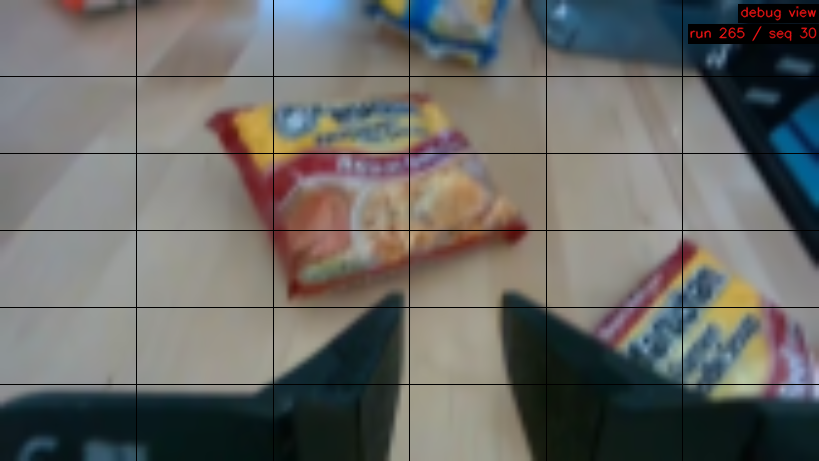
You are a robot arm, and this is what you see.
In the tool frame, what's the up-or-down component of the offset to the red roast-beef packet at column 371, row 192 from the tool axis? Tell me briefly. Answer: Target offset 0.7 cm up.
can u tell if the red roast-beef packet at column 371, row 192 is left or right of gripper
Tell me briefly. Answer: Confirmed: left.
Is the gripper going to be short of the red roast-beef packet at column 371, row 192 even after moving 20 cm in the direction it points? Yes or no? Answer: No
